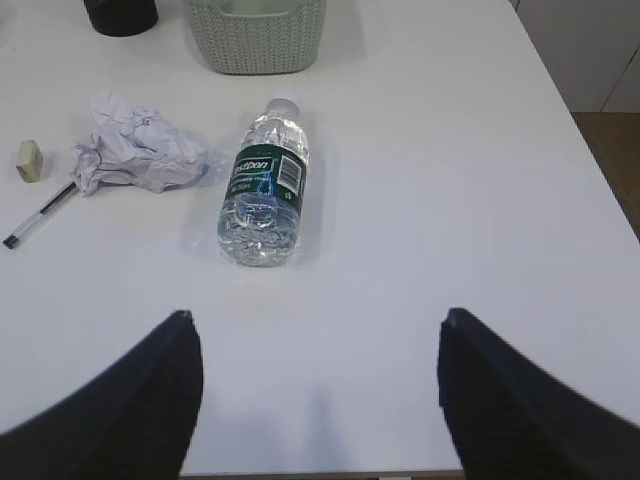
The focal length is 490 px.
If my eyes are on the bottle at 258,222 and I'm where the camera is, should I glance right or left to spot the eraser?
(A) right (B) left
B
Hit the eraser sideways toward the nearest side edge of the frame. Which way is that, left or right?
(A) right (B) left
B
